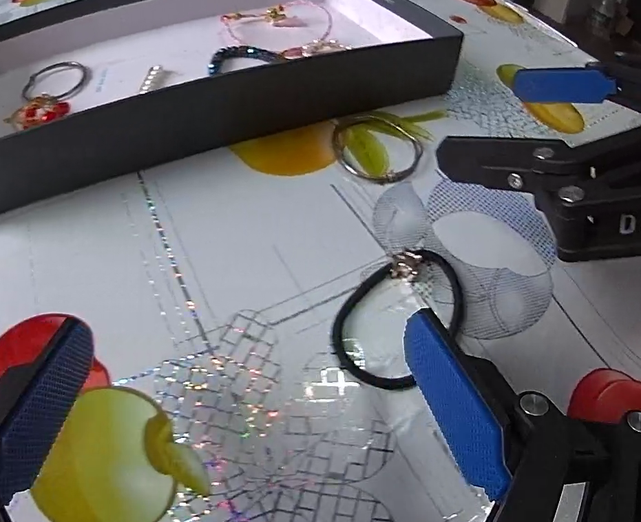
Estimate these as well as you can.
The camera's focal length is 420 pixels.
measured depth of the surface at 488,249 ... 0.177 m
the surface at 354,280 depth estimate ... 0.161 m
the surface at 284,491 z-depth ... 0.114 m
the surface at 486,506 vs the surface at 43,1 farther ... the surface at 43,1
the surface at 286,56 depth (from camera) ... 0.247 m
